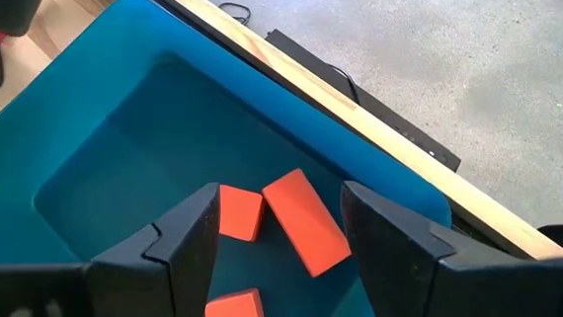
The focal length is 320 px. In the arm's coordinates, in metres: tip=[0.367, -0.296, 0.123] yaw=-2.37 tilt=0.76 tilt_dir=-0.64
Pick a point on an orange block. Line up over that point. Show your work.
Orange block: at (314, 233)
Going straight down, the gripper lands at: (292, 229)
Gap right in the picture ≈ 0.013 m
Gap up in the picture ≈ -0.003 m
Picture right, in the arm's axes = (cos(yaw), sin(yaw)) = (cos(-2.37), sin(-2.37)) = (-0.717, -0.697)
Picture up, in the arm's axes = (-sin(yaw), cos(yaw)) = (0.697, -0.717)
Move = gap right × picture right + gap up × picture up = 0.013 × (-0.717, -0.697) + (-0.003) × (0.697, -0.717) = (-0.011, -0.007) m
Target = tip + move = (0.367, -0.296) + (-0.011, -0.007) = (0.356, -0.303) m
Distance to move = √((-0.011)² + (-0.007)²) = 0.013 m
Lined up before the move (within 0.02 m)? 0.013 < 0.02, so yes
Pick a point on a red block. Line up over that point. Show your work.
Red block: at (242, 202)
Going straight down, the gripper lands at: (292, 229)
Gap right in the picture ≈ -0.032 m
Gap up in the picture ≈ 0.017 m
Picture right, in the arm's axes = (cos(yaw), sin(yaw)) = (cos(-2.37), sin(-2.37)) = (-0.717, -0.697)
Picture up, in the arm's axes = (-sin(yaw), cos(yaw)) = (0.697, -0.717)
Move = gap right × picture right + gap up × picture up = -0.032 × (-0.717, -0.697) + 0.017 × (0.697, -0.717) = (0.035, 0.010) m
Target = tip + move = (0.367, -0.296) + (0.035, 0.010) = (0.402, -0.286) m
Distance to move = √(0.035² + 0.010²) = 0.036 m
Lined up before the move (within 0.02 m)? 0.036 ≥ 0.02, so no
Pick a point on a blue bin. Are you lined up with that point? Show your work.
Blue bin: at (147, 118)
Going straight down, the gripper lands at: (292, 229)
Gap right in the picture ≈ -0.119 m
Gap up in the picture ≈ 0.095 m
Picture right, in the arm's axes = (cos(yaw), sin(yaw)) = (cos(-2.37), sin(-2.37)) = (-0.717, -0.697)
Picture up, in the arm's axes = (-sin(yaw), cos(yaw)) = (0.697, -0.717)
Move = gap right × picture right + gap up × picture up = -0.119 × (-0.717, -0.697) + 0.095 × (0.697, -0.717) = (0.152, 0.015) m
Target = tip + move = (0.367, -0.296) + (0.152, 0.015) = (0.519, -0.281) m
Distance to move = √(0.152² + 0.015²) = 0.153 m
Lined up (within 0.02 m)? 0.153 ≥ 0.02, so no
